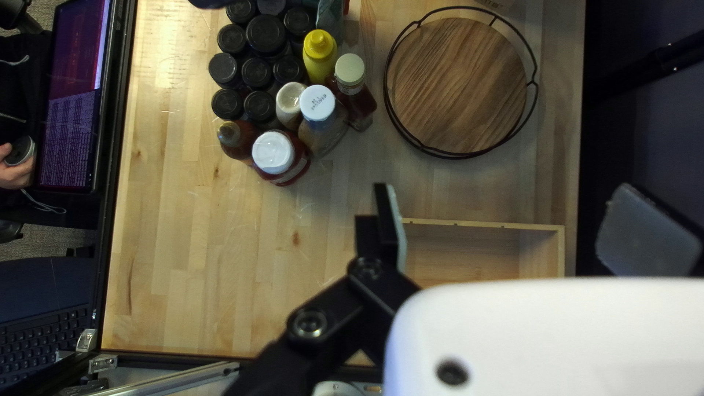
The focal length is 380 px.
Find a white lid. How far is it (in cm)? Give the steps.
Pixel: (272, 149)
Edge pixels: (257, 139), (289, 166)
Size in pixels = sqrt((289 - 257)^2 + (166 - 139)^2) = 42 px
Actual size: about 5.4 cm
Distance = focal length * actual size / size in pixels = 380 * 5.4 / 42 = 48.9 cm
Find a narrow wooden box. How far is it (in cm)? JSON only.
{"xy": [460, 250], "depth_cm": 62.7}
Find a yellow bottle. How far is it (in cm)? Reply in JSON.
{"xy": [319, 43], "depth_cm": 50.1}
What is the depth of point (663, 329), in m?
0.075
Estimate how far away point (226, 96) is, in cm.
54.3
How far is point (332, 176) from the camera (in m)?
0.643
